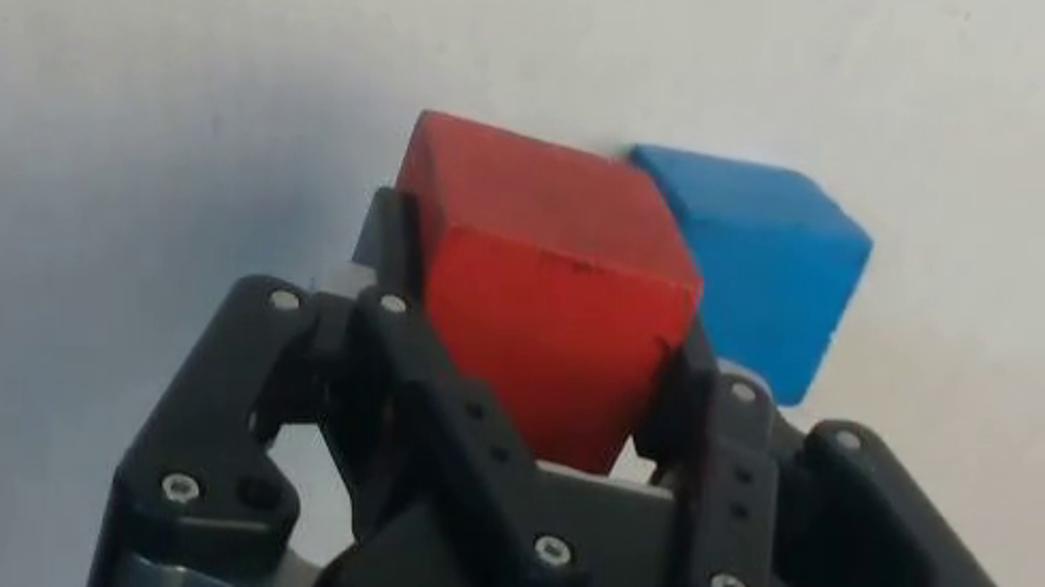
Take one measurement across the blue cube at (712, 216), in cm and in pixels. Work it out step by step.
True size ≈ 7.1 cm
Edges: (638, 146), (833, 331)
Size in the image = √((833 - 638)² + (331 - 146)²) = 269 px
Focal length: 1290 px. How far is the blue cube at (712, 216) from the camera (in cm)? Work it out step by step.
Depth = focal length × true size / size in the image = 1290 × 7.1 / 269 = 34.0 cm
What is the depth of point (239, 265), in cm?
36.4
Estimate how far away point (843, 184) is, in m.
0.367
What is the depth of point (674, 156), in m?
0.348
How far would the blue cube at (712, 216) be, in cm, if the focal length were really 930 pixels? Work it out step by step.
Depth = focal length × true size / size in the image = 930 × 7.1 / 269 = 24.5 cm
